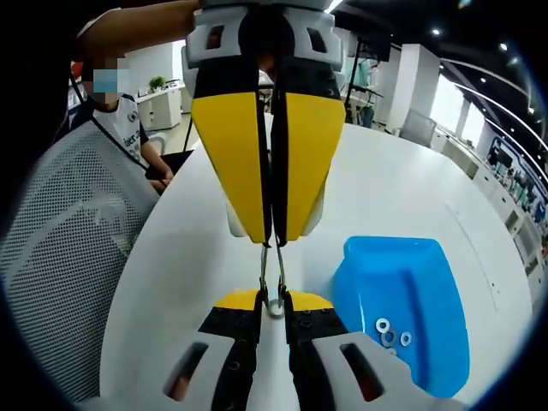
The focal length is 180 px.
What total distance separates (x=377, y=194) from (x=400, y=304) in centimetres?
19.2

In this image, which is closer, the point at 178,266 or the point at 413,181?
the point at 178,266

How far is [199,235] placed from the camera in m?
0.188

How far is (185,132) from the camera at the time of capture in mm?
2352

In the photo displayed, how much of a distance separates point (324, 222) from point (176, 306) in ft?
0.615

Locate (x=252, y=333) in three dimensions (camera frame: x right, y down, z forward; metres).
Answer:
(-0.011, 0.055, 0.067)

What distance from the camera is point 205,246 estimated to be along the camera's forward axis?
179mm

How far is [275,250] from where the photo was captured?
0.184 metres

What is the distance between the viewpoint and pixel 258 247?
18.5 cm

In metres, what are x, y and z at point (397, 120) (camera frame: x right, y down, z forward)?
(2.683, -1.962, 2.974)

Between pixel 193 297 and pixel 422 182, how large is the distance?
504 millimetres

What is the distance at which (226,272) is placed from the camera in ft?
0.525

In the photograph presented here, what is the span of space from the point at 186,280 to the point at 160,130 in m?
3.437

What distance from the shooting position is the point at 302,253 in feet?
0.604

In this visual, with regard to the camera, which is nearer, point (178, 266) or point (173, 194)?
point (178, 266)

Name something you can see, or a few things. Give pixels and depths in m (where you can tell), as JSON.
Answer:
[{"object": "tweezers", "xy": [263, 258]}, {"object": "washer", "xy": [274, 309], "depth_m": 0.138}]

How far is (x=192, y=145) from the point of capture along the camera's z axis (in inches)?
78.99

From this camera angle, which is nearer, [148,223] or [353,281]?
[353,281]
